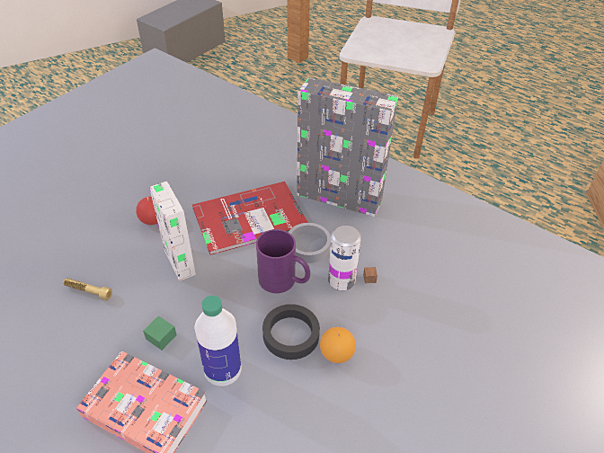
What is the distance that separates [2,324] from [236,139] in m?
0.698

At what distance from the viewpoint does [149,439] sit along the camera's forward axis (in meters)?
0.849

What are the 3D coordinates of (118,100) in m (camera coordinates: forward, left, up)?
(1.552, 0.517, 0.356)

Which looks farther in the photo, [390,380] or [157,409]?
[390,380]

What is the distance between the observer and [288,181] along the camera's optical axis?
4.327 ft

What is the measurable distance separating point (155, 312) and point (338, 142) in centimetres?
49.0

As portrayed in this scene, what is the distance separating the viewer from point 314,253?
3.705 ft

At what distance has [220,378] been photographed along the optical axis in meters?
0.931

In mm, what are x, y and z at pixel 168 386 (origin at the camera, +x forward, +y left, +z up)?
(911, 219, -264)

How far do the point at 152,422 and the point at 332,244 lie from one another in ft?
1.405

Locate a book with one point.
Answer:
(143, 404)

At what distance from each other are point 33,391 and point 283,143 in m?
0.806

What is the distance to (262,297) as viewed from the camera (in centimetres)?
108.0

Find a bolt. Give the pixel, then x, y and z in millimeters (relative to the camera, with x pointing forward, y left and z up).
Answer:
(89, 288), at (1063, 411, -121)

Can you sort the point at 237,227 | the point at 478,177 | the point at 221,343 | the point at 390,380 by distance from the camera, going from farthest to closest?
the point at 478,177
the point at 237,227
the point at 390,380
the point at 221,343

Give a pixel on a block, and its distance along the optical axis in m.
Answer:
(160, 333), 0.986 m

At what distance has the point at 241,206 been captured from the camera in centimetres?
124.1

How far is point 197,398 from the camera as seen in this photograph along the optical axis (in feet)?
2.948

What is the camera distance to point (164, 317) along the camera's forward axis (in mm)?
1043

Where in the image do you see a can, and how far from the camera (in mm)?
[343, 257], 1022 mm

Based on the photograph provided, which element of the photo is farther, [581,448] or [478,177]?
[478,177]
